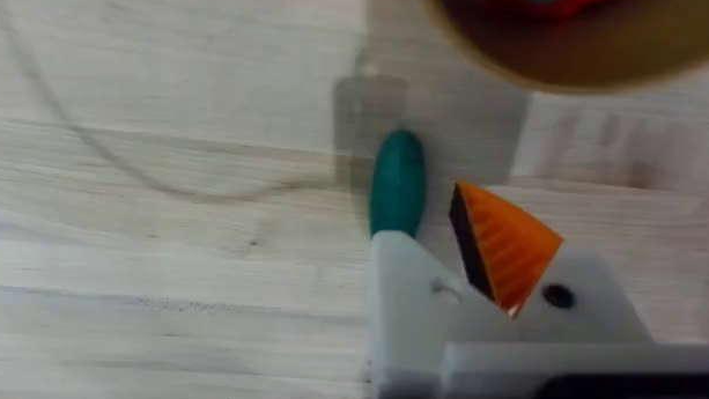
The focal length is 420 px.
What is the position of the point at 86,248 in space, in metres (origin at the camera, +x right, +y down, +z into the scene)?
(-0.176, 0.032, 0.274)

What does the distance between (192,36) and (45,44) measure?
0.253 ft

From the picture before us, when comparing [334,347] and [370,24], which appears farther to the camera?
[334,347]

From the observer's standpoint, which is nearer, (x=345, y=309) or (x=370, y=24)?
(x=370, y=24)

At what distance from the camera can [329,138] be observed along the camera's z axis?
0.246 metres

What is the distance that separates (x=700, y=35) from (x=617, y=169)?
0.405 ft

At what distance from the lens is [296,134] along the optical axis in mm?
244

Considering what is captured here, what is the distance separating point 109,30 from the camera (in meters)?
0.217

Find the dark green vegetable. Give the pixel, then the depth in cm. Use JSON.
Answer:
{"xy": [398, 179], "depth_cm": 23.0}

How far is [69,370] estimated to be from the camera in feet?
1.042

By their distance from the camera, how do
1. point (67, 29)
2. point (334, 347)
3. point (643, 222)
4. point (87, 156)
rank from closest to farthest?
point (67, 29), point (87, 156), point (643, 222), point (334, 347)

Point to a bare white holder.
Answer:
(407, 296)

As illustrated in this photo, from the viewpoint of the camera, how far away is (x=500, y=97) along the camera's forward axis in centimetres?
23.7

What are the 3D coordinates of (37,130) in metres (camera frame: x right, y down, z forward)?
(-0.181, -0.040, 0.239)

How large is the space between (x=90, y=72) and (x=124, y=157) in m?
0.049

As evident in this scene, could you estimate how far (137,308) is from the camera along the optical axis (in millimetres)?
295

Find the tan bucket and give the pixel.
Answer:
[586, 53]

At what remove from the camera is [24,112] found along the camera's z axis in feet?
0.770

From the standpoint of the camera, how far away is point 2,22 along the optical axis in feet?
0.701

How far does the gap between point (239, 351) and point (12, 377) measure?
178mm
